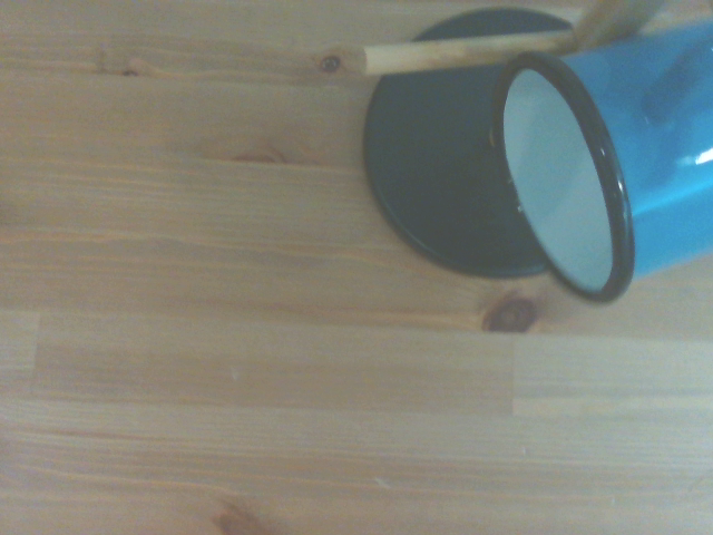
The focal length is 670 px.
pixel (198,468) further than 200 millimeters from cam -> yes
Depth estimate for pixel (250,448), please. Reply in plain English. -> Roughly 356 millimeters.
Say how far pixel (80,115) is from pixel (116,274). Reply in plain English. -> It's about 92 millimeters.
